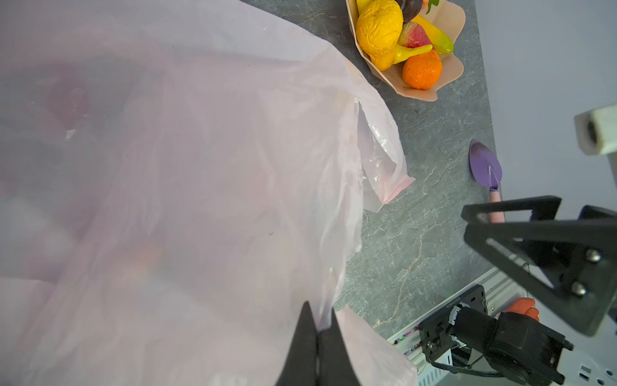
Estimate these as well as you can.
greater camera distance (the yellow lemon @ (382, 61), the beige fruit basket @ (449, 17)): beige fruit basket
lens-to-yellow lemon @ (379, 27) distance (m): 0.291
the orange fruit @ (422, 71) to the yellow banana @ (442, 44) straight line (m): 0.081
